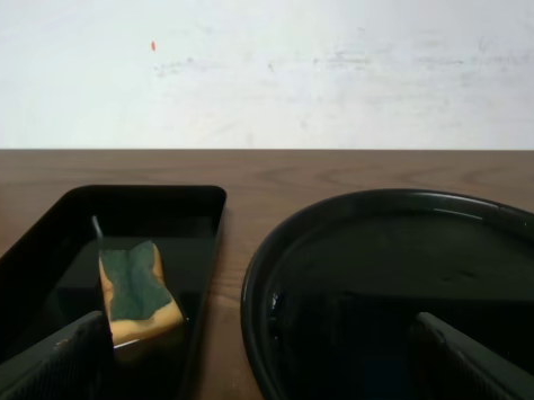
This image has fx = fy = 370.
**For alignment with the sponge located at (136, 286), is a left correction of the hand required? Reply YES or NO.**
YES

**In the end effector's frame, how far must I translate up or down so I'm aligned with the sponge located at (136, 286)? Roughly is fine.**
Down 12 centimeters

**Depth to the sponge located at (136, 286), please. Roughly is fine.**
About 30 centimeters

